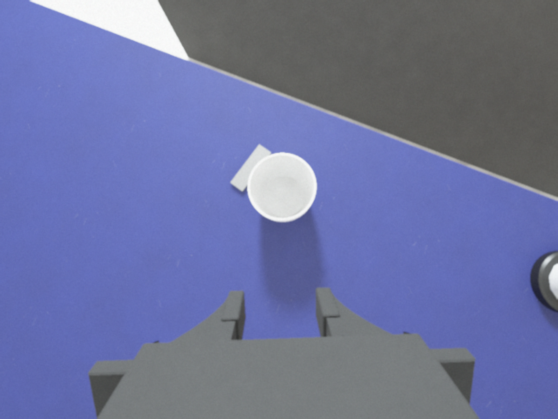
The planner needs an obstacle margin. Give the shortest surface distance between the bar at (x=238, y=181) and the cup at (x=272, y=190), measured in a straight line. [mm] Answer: about 21 mm
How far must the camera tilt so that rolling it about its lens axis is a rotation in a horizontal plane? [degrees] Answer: about 9 deg
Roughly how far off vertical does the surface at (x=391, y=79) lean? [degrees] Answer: about 0 deg
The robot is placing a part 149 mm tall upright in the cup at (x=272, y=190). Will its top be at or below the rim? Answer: no
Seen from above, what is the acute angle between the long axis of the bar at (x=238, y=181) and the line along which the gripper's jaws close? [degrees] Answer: about 52 deg
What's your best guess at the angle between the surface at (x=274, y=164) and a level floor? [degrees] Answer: about 84 deg
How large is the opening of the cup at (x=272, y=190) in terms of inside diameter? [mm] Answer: about 87 mm
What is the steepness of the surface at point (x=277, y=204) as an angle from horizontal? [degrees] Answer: about 0 deg
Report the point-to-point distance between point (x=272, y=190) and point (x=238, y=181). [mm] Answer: about 56 mm
